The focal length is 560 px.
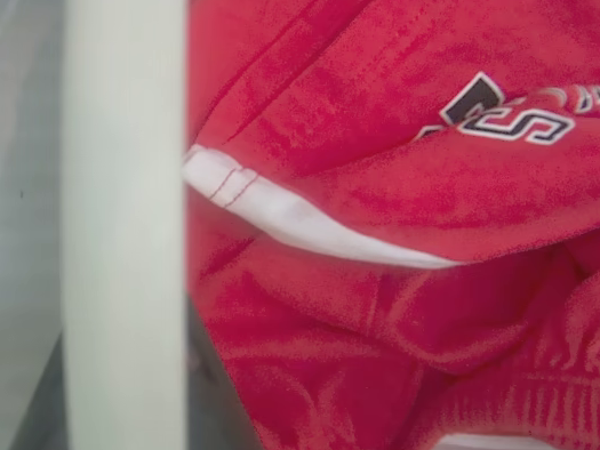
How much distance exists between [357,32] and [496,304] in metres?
0.09

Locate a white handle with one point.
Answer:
(124,167)

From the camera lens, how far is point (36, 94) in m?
0.19

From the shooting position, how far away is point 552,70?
0.19 m

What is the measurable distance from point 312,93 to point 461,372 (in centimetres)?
9.6

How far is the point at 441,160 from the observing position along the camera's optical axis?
0.575 feet

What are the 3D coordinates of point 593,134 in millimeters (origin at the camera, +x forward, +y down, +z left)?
(183, -25, -79)

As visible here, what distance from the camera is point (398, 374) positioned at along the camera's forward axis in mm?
190

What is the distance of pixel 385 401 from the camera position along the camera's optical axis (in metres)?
0.19

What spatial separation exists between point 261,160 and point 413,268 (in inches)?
2.21

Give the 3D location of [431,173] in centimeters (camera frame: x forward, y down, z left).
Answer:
(17.5, -1.4, -3.6)

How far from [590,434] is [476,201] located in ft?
0.21

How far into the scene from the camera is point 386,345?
189 mm

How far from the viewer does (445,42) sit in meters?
0.18

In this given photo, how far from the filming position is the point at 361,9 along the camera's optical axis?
182mm
